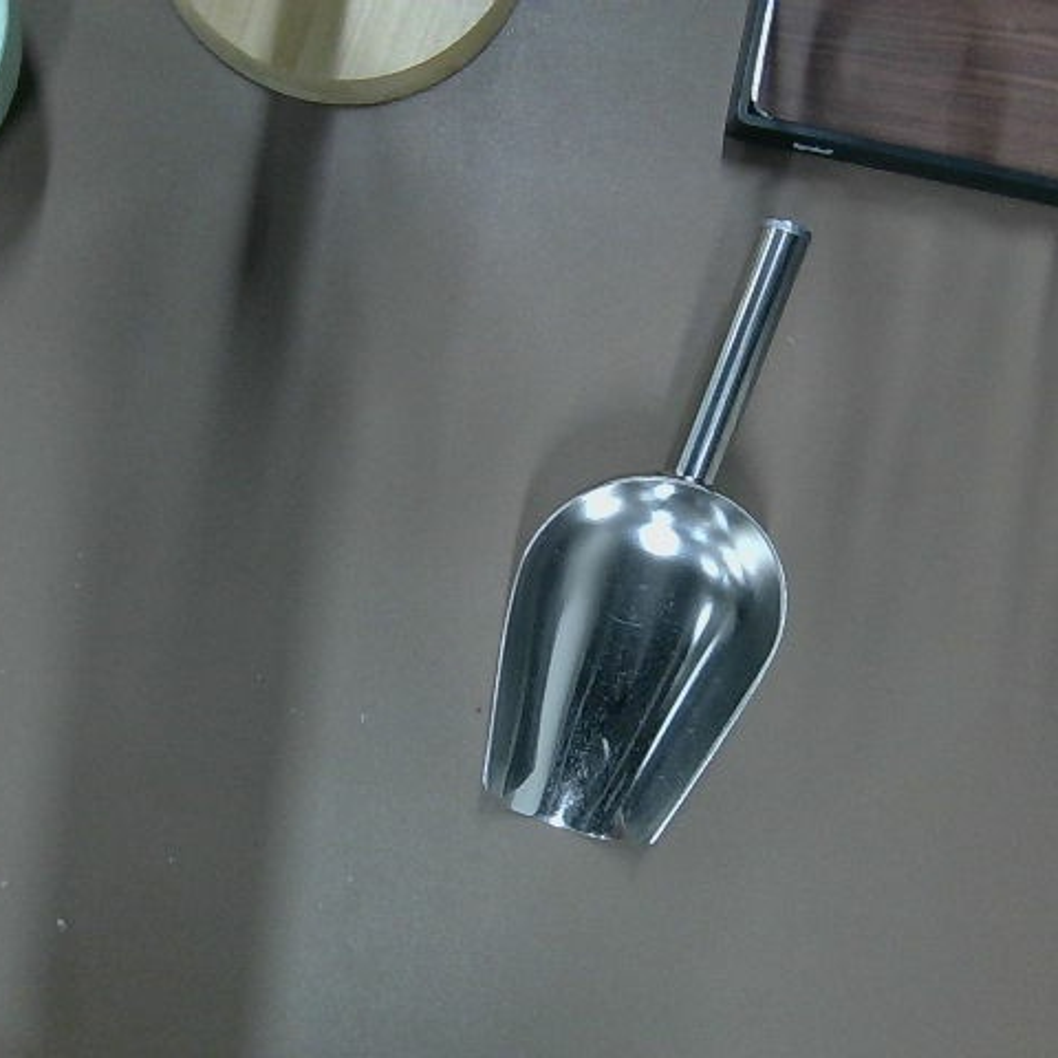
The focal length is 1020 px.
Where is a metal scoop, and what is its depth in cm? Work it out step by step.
Position in the image: (646, 600)
Edge pixels: (601, 485), (784, 592)
Apparent span = √((784 - 601)² + (592 - 485)²) = 212 px
True span ≈ 7.5 cm
Distance from the camera = focal length × true span / apparent span = 1020 × 7.5 / 212 = 36.1 cm
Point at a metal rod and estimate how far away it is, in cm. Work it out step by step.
Position in the image: (779, 252)
Edge pixels: (693, 479), (790, 222)
Apparent span = √((790 - 693)² + (479 - 222)²) = 275 px
True span ≈ 9.2 cm
Distance from the camera = focal length × true span / apparent span = 1020 × 9.2 / 275 = 34.1 cm
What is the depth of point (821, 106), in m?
0.393
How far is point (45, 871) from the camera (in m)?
0.396
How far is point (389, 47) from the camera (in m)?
0.382
